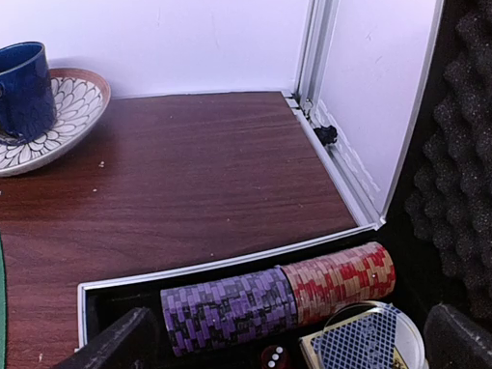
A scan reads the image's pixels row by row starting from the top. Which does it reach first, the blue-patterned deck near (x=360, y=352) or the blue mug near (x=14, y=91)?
the blue mug
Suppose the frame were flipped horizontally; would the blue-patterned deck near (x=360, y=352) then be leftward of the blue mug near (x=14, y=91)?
yes
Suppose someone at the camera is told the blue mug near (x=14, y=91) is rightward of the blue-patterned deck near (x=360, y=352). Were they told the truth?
no
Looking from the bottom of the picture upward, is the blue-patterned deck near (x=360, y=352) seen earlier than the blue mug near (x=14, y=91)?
yes
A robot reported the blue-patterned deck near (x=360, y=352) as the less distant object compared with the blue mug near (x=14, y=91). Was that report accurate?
yes
